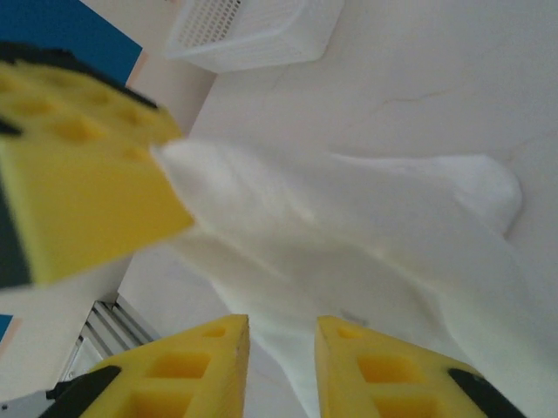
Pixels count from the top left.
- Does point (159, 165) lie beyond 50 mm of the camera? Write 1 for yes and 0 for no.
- 1
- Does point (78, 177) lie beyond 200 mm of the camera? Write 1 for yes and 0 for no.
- 0
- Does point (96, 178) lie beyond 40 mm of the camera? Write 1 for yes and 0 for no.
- 1
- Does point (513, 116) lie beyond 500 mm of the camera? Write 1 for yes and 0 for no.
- 0
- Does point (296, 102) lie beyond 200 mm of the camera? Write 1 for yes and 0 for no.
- 1
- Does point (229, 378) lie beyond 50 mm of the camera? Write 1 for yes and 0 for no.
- 1
